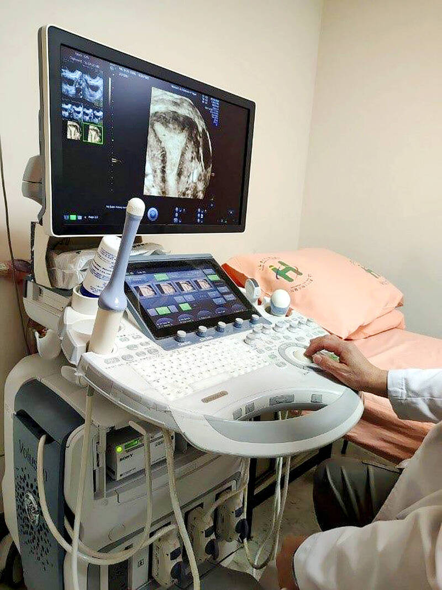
Depth estimate for the ultrasound probe seen at column 116, row 286, please. Roughly is fine. Use a full sentence.
=> In camera coordinates, the ultrasound probe seen at column 116, row 286 has a depth of 33 in.
The spot at pixel column 236, row 388 and the ultrasound monitor: which is further from the camera? Use a full sentence.
=> Comparing the ultrasound monitor and the spot at pixel column 236, row 388, the more distant object is the ultrasound monitor.
How far does the peach pillow seen at column 321, row 286 lie from the point of view of this shot? Roughly is fine. Use a full sentence.
=> The scene depth at the peach pillow seen at column 321, row 286 is 64 in.
Based on this photo, what's the distance between the peach pillow seen at column 321, row 286 and the spot at pixel column 193, row 187? Roughly is fine. Use a full sentence.
=> The peach pillow seen at column 321, row 286 and the spot at pixel column 193, row 187 sit about 24 in from each other.
Less than 60 in between the lens and the ultrasound keyboard seen at column 212, row 363? (yes/no)
=> yes
Tell me how far into the scene the spot at pixel column 326, row 36 sits, measured from the camera. Roughly is fine. Use a full sentence.
=> In camera coordinates, the spot at pixel column 326, row 36 has a depth of 84 in.
